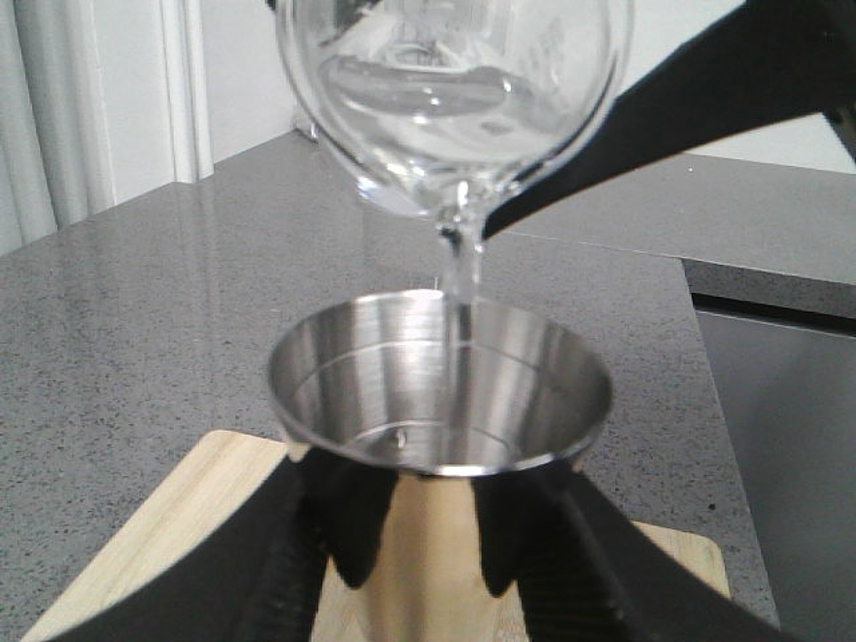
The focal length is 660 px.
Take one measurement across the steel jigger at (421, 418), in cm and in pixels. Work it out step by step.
Actual span ≈ 4.7 cm
Endpoints: (342, 578), (481, 300)
Span in pixels = √((481 - 342)² + (578 - 300)²) = 311 px
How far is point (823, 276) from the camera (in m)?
0.739
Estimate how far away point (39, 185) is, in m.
0.644
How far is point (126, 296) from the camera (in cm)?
54.9
